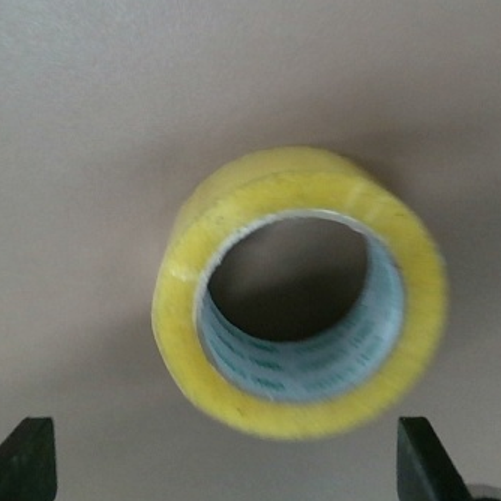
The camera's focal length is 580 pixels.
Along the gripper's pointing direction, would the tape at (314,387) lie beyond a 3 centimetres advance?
yep
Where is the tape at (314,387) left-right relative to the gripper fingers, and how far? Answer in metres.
It's 0.029 metres right.
